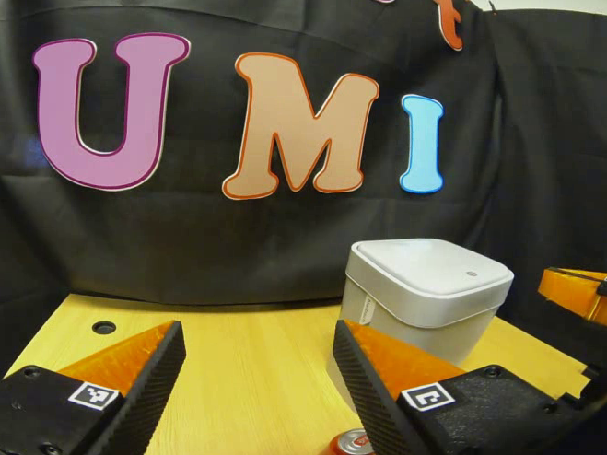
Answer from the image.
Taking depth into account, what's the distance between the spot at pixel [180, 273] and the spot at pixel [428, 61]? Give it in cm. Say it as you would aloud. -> eighty-four centimetres
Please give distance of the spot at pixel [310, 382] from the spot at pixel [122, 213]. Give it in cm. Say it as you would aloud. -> forty-nine centimetres
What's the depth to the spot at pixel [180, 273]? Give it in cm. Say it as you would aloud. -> fifty-six centimetres
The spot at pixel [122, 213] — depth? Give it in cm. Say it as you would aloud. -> forty-six centimetres
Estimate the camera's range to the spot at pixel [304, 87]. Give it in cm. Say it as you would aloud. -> fifty centimetres
